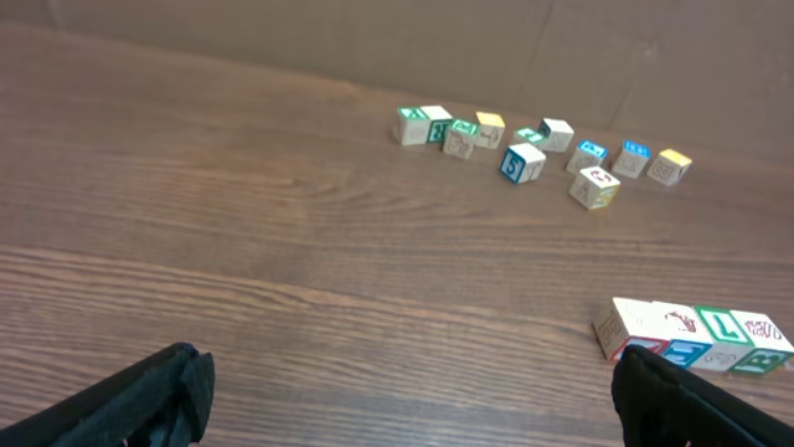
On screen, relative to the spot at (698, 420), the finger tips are higher.
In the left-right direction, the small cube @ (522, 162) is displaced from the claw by 13 centimeters right.
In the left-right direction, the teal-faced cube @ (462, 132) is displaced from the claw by 7 centimeters right.
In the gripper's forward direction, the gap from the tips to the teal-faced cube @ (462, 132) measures 36 centimeters.
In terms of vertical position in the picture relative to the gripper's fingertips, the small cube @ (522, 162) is further up.
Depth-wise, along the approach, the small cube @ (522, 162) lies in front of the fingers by 33 centimeters.
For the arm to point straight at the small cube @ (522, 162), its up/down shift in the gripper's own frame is 5 centimeters down.
